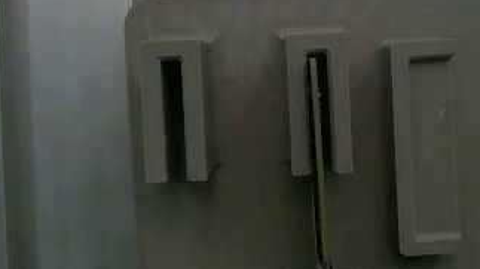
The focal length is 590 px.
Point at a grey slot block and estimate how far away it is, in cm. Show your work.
Position in the image: (421, 63)
Opposite edges: (421, 41), (427, 255)
Span in the image = √((427 − 421)² + (255 − 41)²) = 214 px
Real span ≈ 5.8 cm
Depth = focal length × real span / span in the image = 590 × 5.8 / 214 = 16.0 cm
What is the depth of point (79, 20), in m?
0.173
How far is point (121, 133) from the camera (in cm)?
17.2
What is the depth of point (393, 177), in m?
0.166
